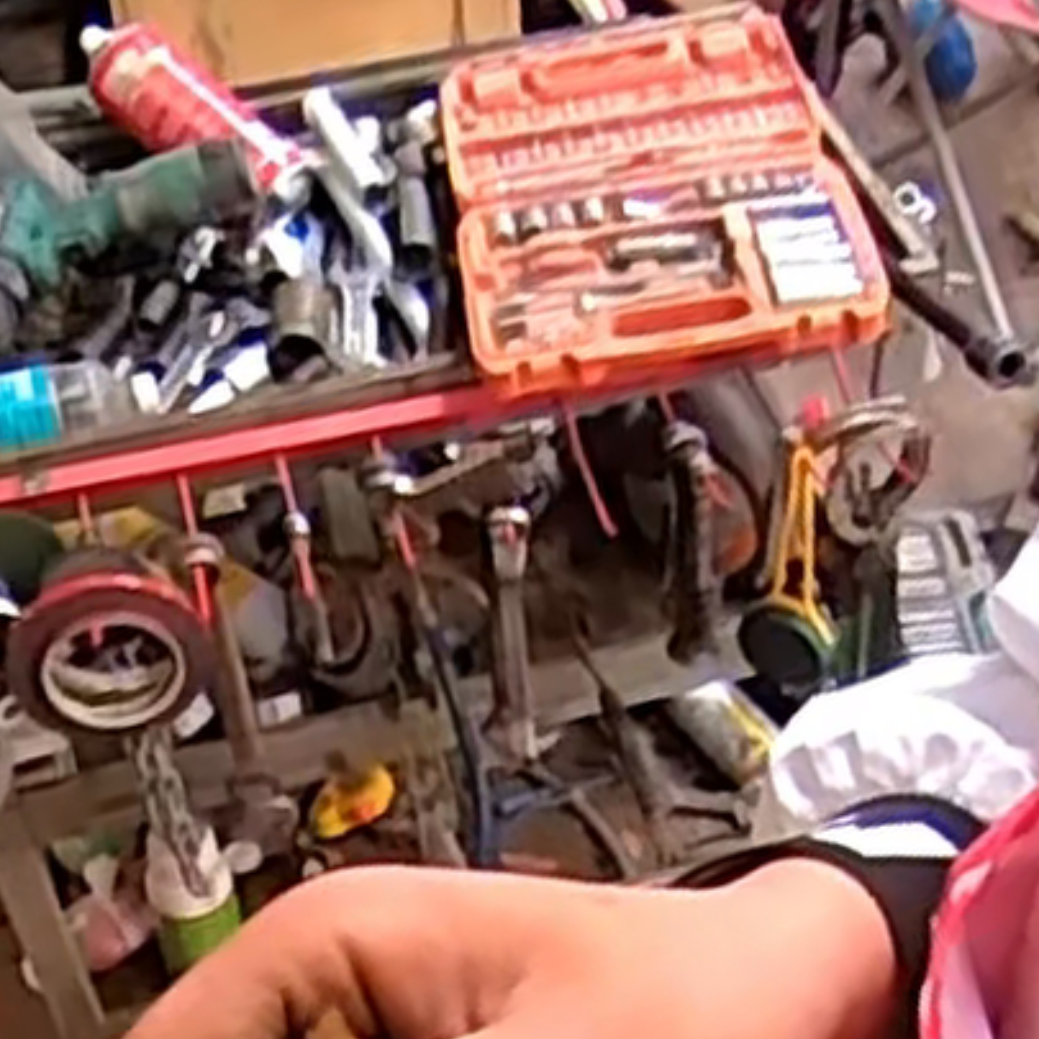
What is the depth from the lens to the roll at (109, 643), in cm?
112.7
